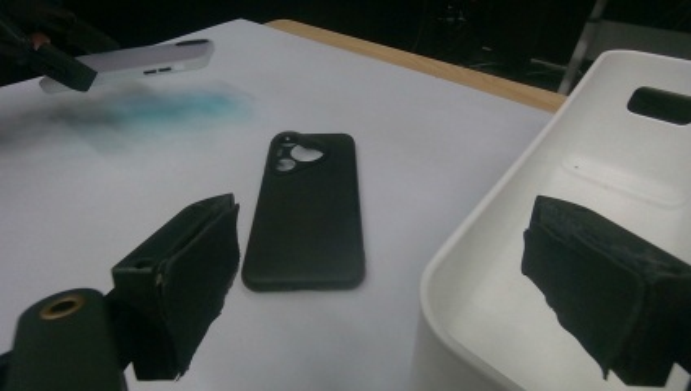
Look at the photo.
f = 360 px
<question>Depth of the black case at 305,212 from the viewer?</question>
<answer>25.6 centimetres.</answer>
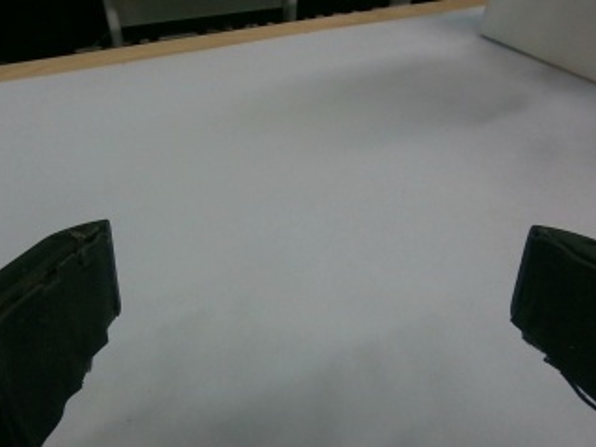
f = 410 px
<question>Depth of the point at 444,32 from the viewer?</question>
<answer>47.1 centimetres.</answer>
